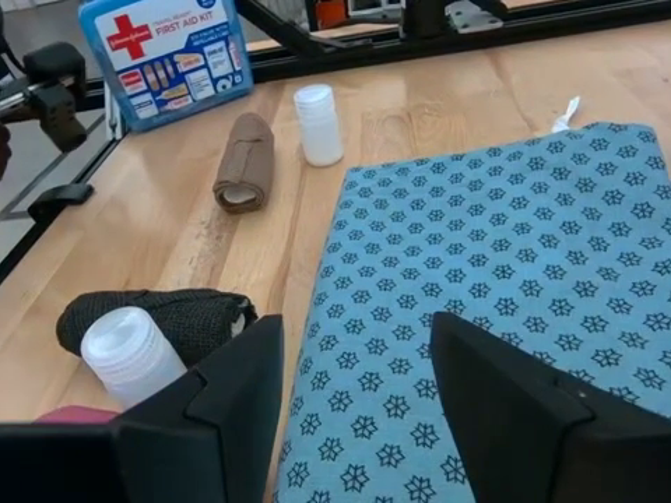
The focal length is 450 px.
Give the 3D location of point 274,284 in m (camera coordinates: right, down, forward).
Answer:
(-0.038, 0.020, 0.276)

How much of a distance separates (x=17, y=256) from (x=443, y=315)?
36.6 centimetres

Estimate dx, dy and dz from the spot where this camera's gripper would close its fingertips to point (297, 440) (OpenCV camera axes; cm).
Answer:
(-2.0, 5.1, 5.8)

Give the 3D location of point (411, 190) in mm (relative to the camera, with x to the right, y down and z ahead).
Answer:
(44, -36, 270)

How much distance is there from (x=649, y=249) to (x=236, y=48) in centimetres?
43.0

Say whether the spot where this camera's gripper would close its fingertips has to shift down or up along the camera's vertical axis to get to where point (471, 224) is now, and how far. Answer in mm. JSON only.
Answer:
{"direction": "up", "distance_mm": 34}

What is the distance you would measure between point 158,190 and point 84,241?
0.075 metres

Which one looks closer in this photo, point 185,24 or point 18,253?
point 18,253

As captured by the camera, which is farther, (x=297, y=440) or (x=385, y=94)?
(x=385, y=94)

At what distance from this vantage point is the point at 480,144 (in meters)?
0.359

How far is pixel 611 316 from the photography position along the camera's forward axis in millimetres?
181

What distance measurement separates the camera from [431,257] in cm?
22.9

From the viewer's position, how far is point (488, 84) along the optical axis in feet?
1.439

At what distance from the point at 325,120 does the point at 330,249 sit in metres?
0.142

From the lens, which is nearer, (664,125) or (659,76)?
(664,125)

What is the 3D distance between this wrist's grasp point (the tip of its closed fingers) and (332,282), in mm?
118

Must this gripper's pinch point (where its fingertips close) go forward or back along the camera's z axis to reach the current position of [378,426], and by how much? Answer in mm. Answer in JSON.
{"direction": "forward", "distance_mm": 55}

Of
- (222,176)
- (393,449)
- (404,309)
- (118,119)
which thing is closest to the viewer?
(393,449)

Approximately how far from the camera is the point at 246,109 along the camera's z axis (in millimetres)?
487

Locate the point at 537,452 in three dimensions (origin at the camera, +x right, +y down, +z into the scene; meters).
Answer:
(0.029, 0.029, 0.065)

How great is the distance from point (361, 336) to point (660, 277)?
123 mm

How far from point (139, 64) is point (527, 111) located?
0.369 m

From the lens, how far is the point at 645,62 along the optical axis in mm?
422

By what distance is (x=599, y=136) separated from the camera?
9.59 inches

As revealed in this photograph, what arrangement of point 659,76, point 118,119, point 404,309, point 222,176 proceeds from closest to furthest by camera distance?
point 404,309 → point 222,176 → point 659,76 → point 118,119

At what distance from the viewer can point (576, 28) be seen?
19.50 inches

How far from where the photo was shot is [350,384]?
0.590 feet
